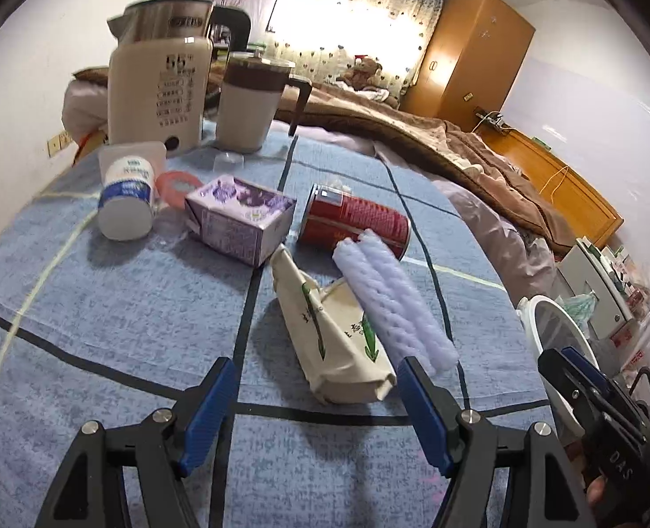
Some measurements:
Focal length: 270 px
Give me the direct distance from the kettle at x=162, y=78 to the mug at x=248, y=104.
Answer:
4.6 inches
What's the depth to the purple carton at x=242, y=219?
Answer:
6.9 inches
What is the depth value of the cream paper bag at x=332, y=338?
Answer:
4.8 inches
If I drew a straight line from the small white bottle at x=127, y=197 to point x=459, y=120, how long would it be?
Answer:
91.9 inches
